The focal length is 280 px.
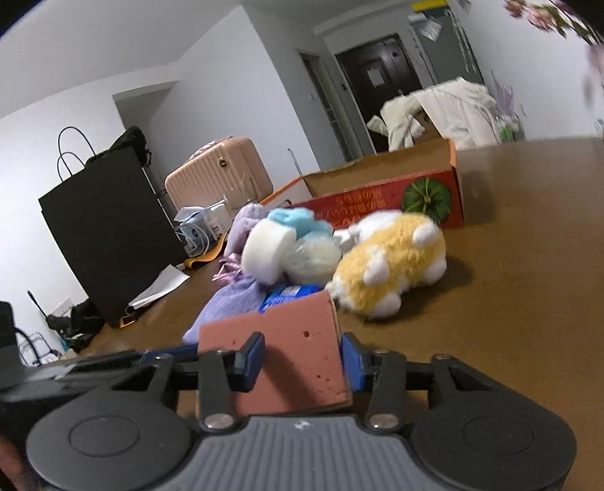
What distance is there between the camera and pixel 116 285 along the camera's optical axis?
495mm

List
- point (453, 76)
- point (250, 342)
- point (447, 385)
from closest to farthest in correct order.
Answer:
point (447, 385)
point (250, 342)
point (453, 76)

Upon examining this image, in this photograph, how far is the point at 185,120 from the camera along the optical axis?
3088 mm

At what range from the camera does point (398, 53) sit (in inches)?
127.86

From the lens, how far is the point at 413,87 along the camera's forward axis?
350.7 cm

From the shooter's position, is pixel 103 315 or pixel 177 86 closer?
pixel 103 315

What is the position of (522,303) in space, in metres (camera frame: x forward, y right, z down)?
(0.156, 0.158, 0.021)

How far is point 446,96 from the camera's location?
2.874 ft

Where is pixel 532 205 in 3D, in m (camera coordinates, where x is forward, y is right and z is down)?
(0.247, 0.276, -0.081)

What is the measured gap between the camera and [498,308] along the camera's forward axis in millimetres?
165

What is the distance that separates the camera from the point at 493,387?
63mm

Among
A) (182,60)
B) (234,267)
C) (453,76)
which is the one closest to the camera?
(234,267)

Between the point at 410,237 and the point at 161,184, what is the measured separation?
4639 mm

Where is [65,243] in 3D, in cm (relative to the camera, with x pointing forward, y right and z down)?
(40.7, -47.0, -5.9)

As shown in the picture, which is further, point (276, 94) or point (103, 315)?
point (276, 94)

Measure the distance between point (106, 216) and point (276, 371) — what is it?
0.54 meters

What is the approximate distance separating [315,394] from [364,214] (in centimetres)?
24.5

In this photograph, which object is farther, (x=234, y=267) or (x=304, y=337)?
(x=234, y=267)

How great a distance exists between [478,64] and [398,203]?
297.6 centimetres

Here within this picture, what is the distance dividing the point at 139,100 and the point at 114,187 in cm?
373.4

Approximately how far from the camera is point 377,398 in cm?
6.8

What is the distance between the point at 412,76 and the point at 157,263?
183.94 inches

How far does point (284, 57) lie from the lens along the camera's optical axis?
8.241ft
